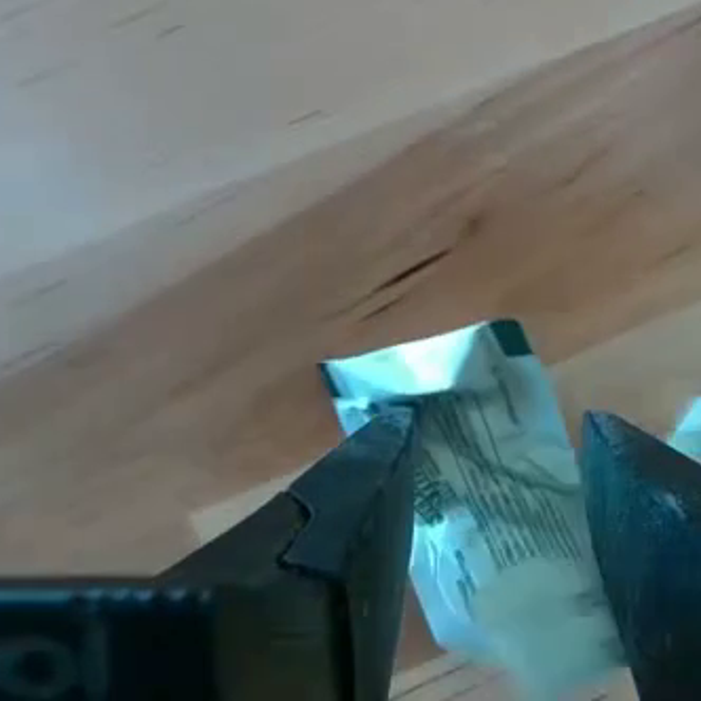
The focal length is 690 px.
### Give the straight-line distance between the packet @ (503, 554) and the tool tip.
about 1.6 cm

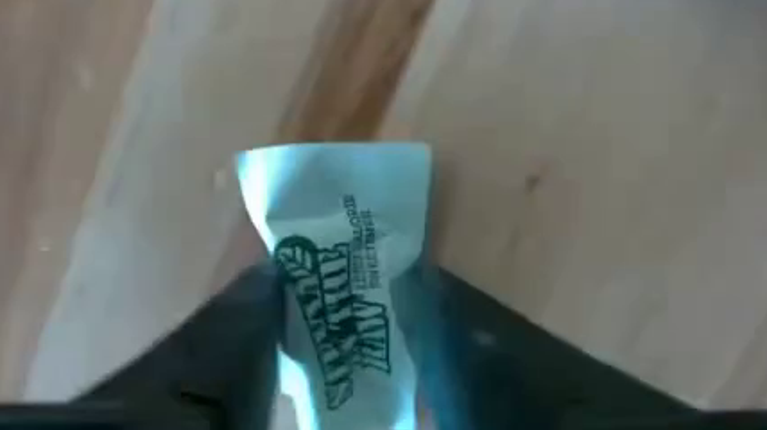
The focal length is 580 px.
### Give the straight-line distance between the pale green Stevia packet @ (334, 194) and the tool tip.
about 3.1 cm

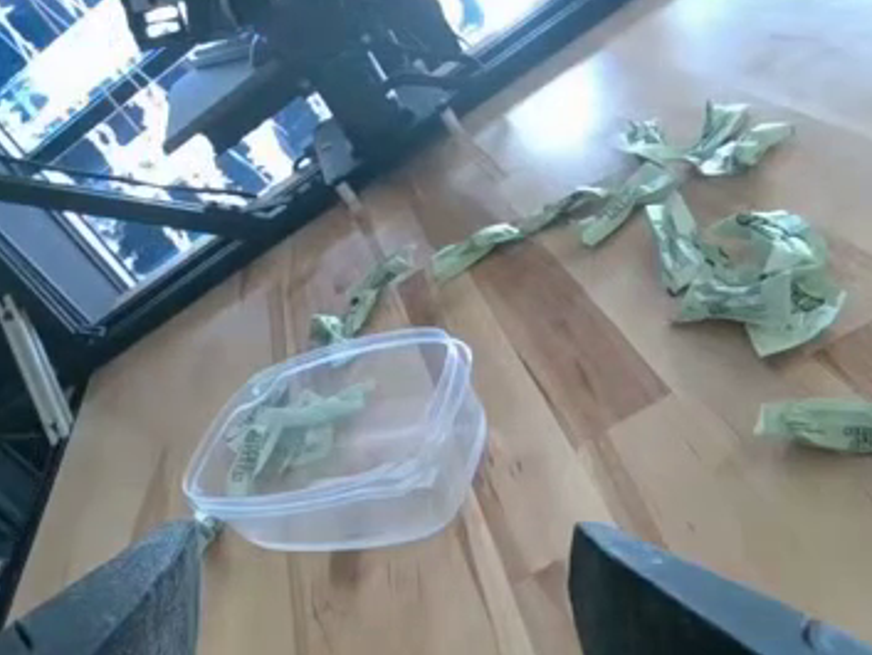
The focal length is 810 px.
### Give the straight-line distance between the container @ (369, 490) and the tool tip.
about 21.0 cm

